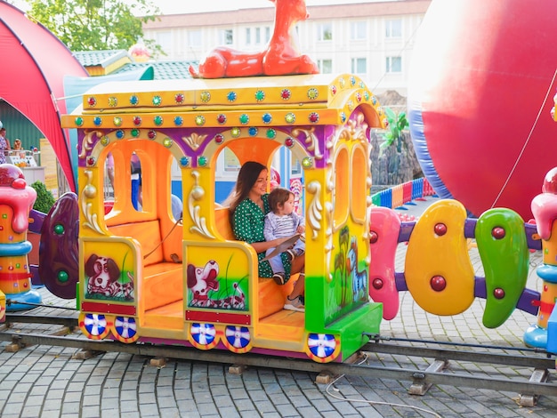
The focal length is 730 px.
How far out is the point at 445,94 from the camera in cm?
1117

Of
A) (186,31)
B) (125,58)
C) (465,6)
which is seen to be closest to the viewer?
(465,6)

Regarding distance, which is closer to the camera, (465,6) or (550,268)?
(550,268)

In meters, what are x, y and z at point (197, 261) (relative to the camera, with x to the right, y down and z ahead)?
(-0.61, 0.39, 5.40)

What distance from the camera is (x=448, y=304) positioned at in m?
6.02

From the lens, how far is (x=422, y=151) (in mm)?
11922

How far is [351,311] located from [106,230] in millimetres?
2043

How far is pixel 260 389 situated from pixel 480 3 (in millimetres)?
7879

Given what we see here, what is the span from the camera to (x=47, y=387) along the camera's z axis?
5.19 m

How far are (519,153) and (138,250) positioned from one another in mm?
6610

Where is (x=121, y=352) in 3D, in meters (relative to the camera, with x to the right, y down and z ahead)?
(-1.26, 1.15, 5.81)

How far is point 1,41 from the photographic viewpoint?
13.9 metres

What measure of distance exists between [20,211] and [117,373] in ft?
7.74

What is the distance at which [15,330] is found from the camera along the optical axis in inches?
266

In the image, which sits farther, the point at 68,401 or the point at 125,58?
the point at 125,58

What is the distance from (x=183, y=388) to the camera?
5.12 m

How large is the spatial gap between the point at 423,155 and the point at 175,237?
6223 mm

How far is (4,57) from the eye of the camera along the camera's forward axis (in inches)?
550

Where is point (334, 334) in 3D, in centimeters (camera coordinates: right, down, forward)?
(39, 89, 512)

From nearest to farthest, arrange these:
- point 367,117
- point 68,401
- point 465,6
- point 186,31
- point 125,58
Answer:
point 68,401, point 367,117, point 465,6, point 125,58, point 186,31

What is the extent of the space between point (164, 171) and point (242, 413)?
2866 millimetres

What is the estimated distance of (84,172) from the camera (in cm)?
568
